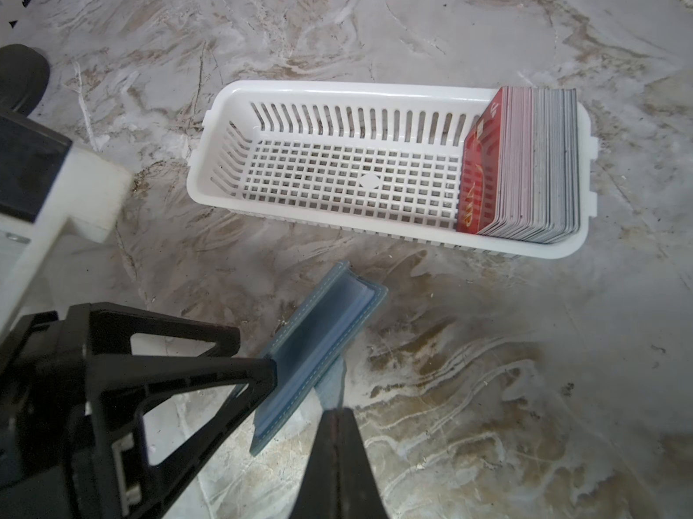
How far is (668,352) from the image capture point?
185mm

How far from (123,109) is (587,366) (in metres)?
0.472

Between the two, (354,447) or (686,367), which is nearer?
(354,447)

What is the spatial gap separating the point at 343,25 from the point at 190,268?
0.267 meters

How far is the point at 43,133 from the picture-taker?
3.69 inches

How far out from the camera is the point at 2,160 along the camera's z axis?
0.289 ft

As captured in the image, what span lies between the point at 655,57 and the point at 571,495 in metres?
0.300

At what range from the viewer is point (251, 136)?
0.275m

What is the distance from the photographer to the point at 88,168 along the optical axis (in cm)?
10.1

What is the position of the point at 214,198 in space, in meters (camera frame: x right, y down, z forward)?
(-0.099, -0.043, 0.218)

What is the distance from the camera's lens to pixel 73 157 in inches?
3.86

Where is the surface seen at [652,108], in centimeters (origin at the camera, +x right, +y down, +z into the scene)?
(22.5, -10.4, 22.4)

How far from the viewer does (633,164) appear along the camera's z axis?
0.709 feet

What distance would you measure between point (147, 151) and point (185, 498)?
11.51 inches

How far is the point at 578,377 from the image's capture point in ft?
0.619

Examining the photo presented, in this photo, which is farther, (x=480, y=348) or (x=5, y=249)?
(x=480, y=348)

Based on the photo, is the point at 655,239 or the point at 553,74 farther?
the point at 553,74

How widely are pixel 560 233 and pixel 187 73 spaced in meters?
0.370

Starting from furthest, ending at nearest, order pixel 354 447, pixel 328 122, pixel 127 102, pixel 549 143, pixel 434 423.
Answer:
1. pixel 127 102
2. pixel 328 122
3. pixel 434 423
4. pixel 549 143
5. pixel 354 447

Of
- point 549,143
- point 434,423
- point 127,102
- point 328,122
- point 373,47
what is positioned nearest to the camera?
point 549,143

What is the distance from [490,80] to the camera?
0.828ft

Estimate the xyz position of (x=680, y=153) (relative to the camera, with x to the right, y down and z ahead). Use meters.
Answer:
(0.233, -0.070, 0.213)

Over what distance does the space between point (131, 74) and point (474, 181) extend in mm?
387
